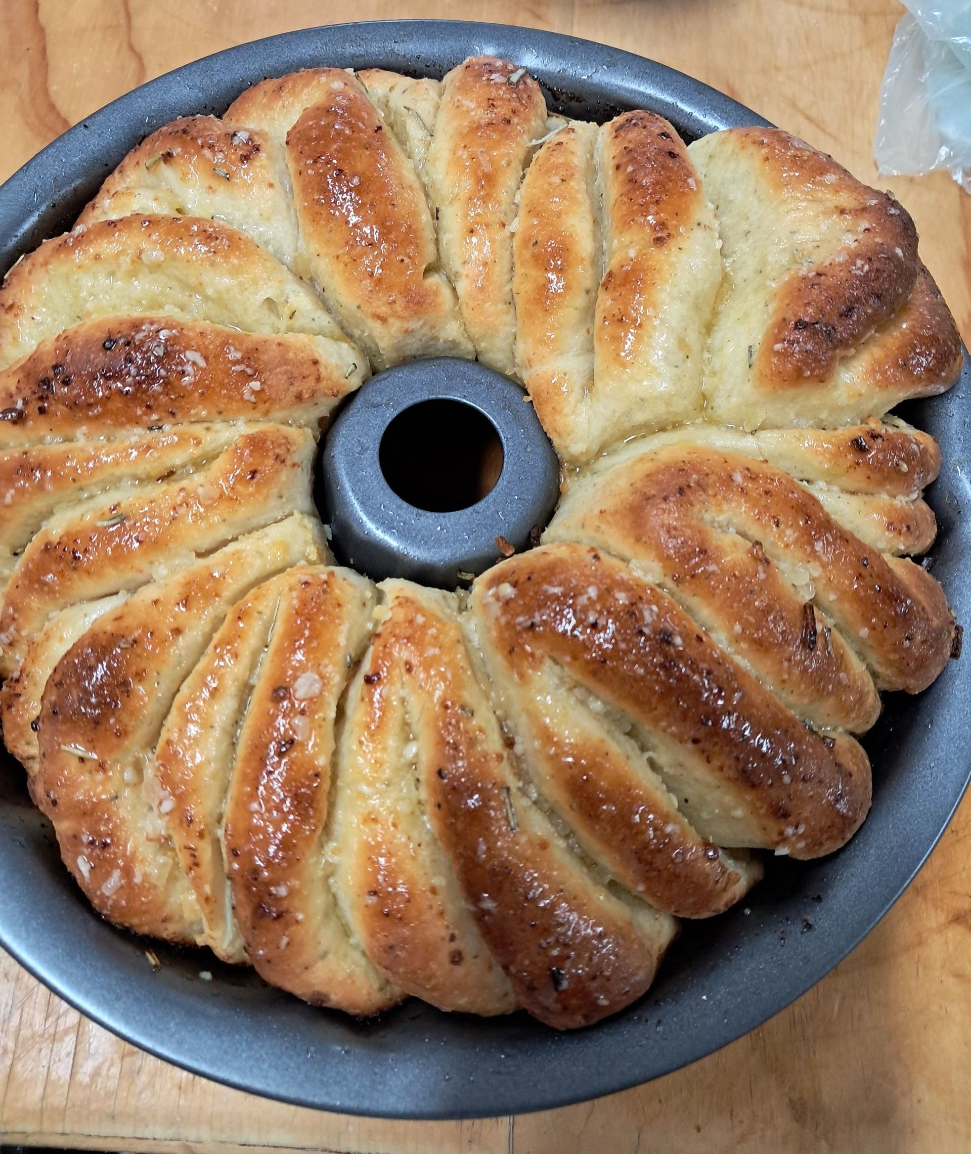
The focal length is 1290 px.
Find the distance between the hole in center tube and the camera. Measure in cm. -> 34.4 cm, roughly.
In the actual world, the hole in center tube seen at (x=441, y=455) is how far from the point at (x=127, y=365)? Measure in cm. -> 8.9 cm
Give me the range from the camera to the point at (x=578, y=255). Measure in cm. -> I'd estimate 30.1 cm.
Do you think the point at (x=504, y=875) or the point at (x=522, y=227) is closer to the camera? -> The point at (x=504, y=875), it seems.
